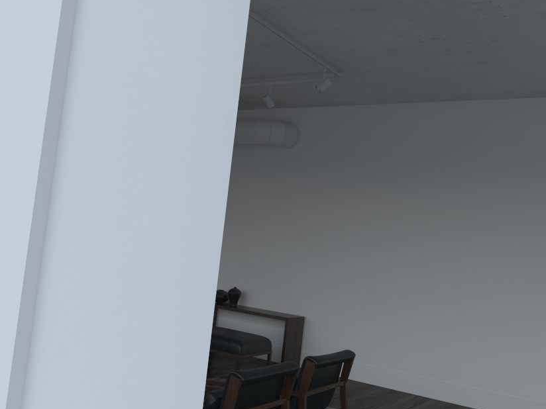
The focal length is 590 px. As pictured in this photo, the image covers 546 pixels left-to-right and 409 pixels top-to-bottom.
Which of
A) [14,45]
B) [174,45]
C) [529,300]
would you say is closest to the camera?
[174,45]

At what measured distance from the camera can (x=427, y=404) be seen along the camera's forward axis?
5875 mm

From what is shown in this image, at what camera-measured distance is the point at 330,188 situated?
7.15m

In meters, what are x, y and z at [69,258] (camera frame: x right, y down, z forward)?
(-0.26, 0.07, 0.75)

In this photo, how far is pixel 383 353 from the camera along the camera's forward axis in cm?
652

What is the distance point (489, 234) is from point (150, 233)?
575 cm

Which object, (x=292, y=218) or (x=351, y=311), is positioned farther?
(x=292, y=218)

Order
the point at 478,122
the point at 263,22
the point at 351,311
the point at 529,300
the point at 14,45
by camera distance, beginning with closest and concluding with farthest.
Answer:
the point at 14,45
the point at 263,22
the point at 529,300
the point at 478,122
the point at 351,311

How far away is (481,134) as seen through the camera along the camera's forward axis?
623 centimetres

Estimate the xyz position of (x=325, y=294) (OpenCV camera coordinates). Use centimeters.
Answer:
(63, 108, 701)

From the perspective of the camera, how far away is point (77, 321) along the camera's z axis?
30.0 inches

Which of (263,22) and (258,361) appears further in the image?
(258,361)

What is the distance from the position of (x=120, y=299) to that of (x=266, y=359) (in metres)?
6.76

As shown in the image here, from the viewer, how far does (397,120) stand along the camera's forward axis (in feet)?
22.2

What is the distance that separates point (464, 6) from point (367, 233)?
3.23 m

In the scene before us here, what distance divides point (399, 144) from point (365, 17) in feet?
8.12

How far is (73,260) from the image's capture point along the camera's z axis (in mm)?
752

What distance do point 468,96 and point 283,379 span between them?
12.8 feet

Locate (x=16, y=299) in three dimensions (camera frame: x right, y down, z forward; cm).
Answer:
(-56, 21, 129)

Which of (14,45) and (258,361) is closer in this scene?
(14,45)

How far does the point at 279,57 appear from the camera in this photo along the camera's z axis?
18.6 ft

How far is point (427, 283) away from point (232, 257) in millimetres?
2668

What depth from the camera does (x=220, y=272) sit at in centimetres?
790
